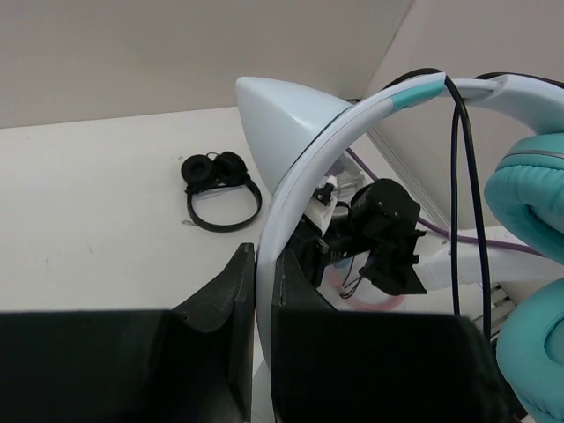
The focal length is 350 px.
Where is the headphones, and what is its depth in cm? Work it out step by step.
Position in the image: (204, 174)
Opposite edges: (216, 156), (229, 232)
Size in the image = sqrt((229 - 216)**2 + (232 - 156)**2) = 77 px
Physical size ~ 15.8 cm
Depth = focal length * physical size / size in the image = 350 * 15.8 / 77 = 71.8 cm
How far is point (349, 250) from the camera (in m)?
0.445
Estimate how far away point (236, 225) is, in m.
0.665
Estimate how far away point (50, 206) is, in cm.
60.5
